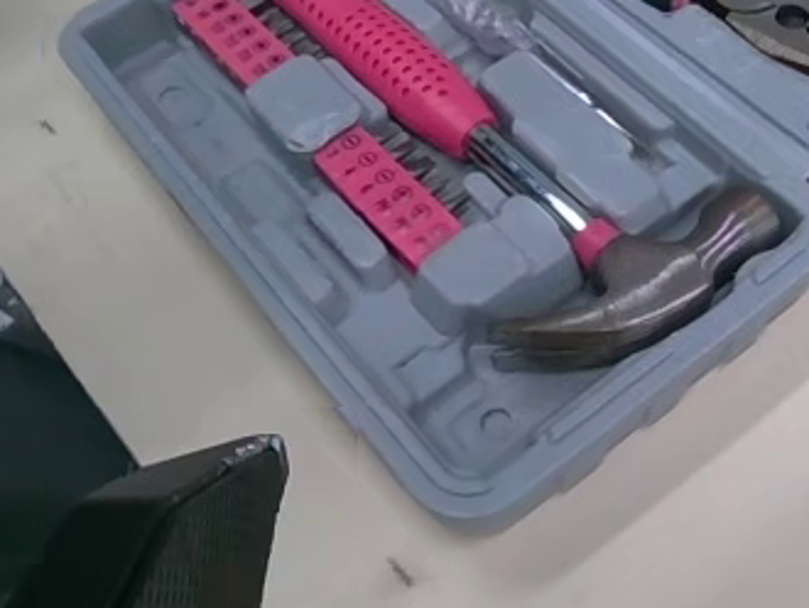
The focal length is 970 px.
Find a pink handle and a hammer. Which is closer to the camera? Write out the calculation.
Pink handle: at (386, 55), depth ≈ 26.7 cm
Hammer: at (658, 288), depth ≈ 22.6 cm
Depths: 22.6 < 26.7
Closer to the camera: hammer
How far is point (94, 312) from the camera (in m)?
0.257
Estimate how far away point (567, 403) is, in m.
0.223
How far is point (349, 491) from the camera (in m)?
0.226
